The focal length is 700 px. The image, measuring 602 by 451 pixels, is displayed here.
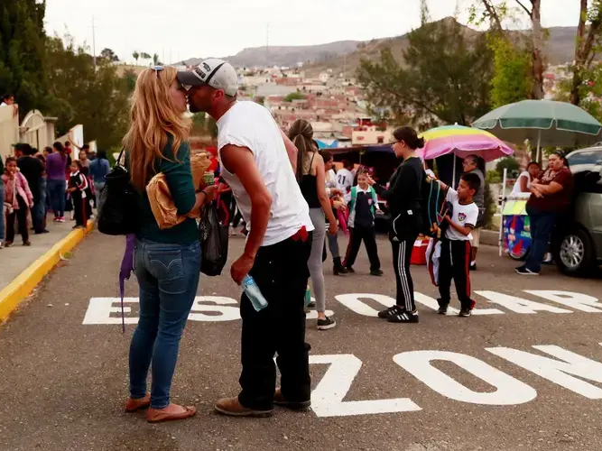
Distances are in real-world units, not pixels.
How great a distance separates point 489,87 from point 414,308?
2962 centimetres

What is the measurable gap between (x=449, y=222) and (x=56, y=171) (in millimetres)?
10232

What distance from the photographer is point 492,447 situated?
3748mm

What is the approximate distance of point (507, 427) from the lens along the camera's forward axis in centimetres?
404

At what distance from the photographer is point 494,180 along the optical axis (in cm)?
6044

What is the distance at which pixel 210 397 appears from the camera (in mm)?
4400

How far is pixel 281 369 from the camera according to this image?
4178 millimetres

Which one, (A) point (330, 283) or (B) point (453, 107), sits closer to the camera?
(A) point (330, 283)

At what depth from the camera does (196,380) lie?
4.73 meters

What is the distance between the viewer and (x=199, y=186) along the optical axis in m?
3.82

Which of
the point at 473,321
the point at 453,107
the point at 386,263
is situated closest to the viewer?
the point at 473,321

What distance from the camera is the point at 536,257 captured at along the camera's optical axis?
9852mm

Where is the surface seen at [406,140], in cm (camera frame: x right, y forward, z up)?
(92, 618, 75)

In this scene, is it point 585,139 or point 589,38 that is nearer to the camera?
point 585,139

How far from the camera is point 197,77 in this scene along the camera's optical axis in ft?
11.9

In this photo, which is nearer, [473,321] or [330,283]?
[473,321]

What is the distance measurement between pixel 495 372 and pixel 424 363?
1.66ft

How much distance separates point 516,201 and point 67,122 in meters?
22.6

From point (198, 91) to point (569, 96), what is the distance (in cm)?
1617

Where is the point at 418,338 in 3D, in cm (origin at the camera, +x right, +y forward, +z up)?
(99, 597, -96)

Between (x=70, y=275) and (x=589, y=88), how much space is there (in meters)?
13.2

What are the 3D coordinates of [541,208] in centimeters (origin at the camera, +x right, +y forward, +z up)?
(332, 981, 23)

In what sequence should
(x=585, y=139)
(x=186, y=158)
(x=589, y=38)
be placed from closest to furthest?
(x=186, y=158) → (x=585, y=139) → (x=589, y=38)
